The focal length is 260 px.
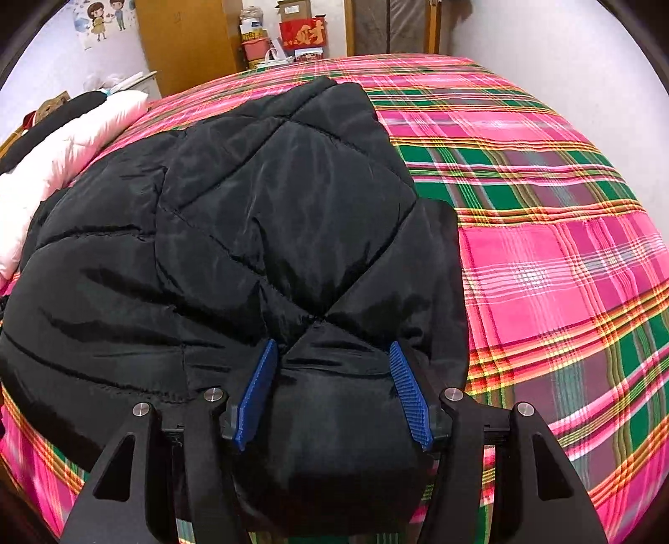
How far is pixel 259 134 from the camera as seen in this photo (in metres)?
0.140

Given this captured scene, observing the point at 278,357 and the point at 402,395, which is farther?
the point at 278,357

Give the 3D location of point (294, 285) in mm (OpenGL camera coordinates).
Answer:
(-19, -2, -126)

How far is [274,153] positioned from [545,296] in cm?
22.1

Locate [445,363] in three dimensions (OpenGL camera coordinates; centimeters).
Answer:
(5.8, -4.3, -11.9)

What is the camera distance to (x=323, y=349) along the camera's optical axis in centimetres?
12.0

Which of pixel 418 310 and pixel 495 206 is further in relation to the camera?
pixel 495 206

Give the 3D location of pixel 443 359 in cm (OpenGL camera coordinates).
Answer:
(5.7, -4.0, -12.0)

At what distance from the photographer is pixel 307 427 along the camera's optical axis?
0.096 meters

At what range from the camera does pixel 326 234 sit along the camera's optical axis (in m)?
0.126

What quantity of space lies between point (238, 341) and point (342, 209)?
0.089 meters

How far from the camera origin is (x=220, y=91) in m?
0.596

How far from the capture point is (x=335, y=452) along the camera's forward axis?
89 millimetres

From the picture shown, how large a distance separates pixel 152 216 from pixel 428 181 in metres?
0.246

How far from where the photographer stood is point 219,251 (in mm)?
130

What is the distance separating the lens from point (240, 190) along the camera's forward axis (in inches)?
5.22

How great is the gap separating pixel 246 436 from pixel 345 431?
1.86 inches

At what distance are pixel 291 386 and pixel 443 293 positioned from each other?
88 mm

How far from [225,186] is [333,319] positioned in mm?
97

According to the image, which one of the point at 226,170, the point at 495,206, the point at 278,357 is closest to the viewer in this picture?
the point at 278,357

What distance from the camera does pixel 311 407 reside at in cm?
10.1

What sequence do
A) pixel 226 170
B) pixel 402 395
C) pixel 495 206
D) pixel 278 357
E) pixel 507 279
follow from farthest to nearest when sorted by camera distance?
pixel 495 206 > pixel 507 279 > pixel 226 170 > pixel 278 357 > pixel 402 395

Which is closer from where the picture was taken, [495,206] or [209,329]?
[209,329]
